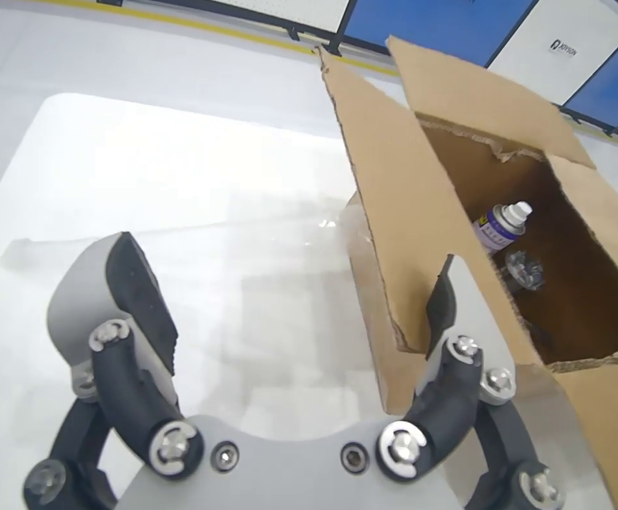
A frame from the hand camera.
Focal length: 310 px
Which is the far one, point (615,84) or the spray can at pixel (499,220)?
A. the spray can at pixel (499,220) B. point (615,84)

B.

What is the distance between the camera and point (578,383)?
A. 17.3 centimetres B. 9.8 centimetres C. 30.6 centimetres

A.

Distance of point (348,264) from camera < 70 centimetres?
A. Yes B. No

A.

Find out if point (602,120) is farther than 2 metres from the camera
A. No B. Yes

B.

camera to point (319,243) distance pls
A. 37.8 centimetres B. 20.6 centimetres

A.

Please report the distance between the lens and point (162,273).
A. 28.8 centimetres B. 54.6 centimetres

A.

